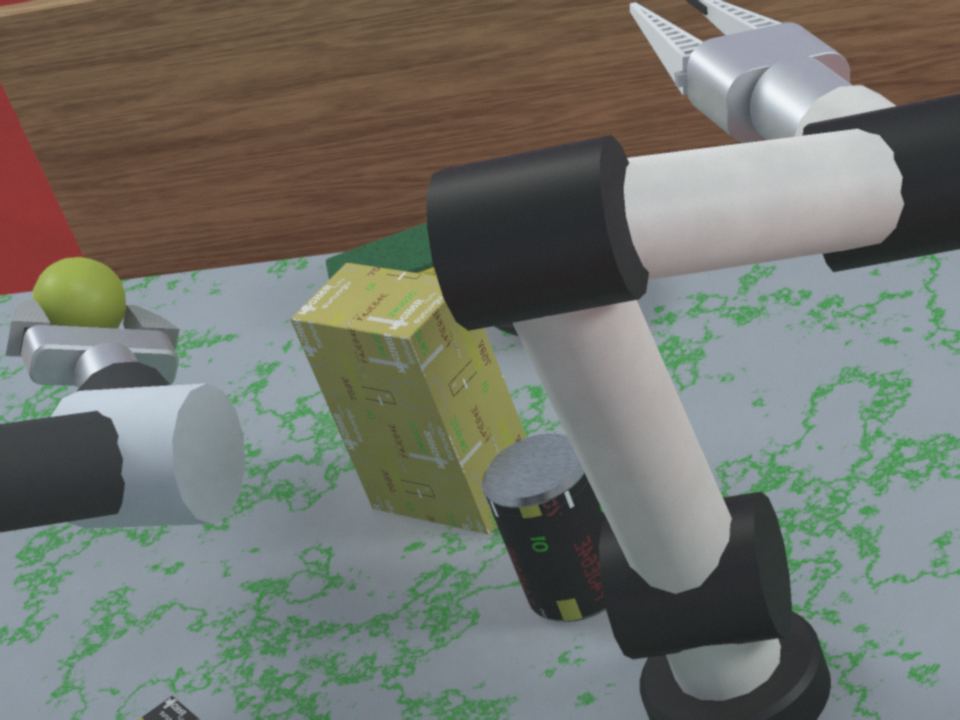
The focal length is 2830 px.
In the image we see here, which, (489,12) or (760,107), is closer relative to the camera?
(760,107)

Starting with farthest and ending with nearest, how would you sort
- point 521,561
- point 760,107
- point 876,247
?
point 521,561 > point 760,107 > point 876,247

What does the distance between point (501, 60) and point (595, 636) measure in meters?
0.71

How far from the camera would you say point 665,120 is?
243.7 centimetres

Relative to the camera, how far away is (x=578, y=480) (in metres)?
1.85

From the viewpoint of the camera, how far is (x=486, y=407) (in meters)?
1.99

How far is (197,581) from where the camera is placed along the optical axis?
6.811 ft

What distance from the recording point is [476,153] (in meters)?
2.51

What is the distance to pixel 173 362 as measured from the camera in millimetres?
2083

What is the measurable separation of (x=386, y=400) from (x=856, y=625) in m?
0.38

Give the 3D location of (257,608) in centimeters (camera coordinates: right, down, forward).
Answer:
(-15.9, 17.8, 202.6)

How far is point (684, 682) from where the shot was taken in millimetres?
1747

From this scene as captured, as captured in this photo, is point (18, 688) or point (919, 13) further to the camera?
point (919, 13)

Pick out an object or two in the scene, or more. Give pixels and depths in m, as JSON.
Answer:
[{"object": "box", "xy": [409, 393], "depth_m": 1.955}]

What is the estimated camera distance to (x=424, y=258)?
2275 mm

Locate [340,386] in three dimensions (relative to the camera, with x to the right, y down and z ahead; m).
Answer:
(-0.099, 0.019, 2.000)

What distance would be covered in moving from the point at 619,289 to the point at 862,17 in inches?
35.75

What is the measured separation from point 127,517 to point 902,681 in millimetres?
546
